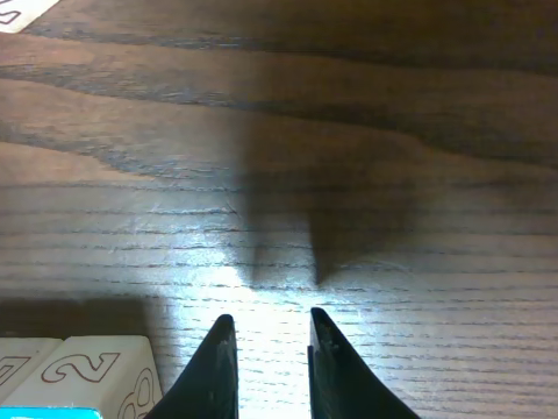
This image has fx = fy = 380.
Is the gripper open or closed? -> The gripper is open, with a gap between its two fingertips.
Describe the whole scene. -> Two black gripper fingers reach in from the bottom edge over a dark wood-grain surface, with light reflecting off it and shadows falling across the middle. At the lower left are off-white blocks with numbers outlined on them and a bright blue face at the bottom edge. Part of another pale, marked object shows in the top left corner.
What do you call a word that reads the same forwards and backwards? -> A palindrome
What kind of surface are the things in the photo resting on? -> They are on a dark brown surface with a visible wood grain.
The end cube located at (93, 367) — depth? I need it in millimetres. Return JSON. -> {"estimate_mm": 106}
The point at (340, 224) is less than 50mm from camera, true? Return JSON. -> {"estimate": false}
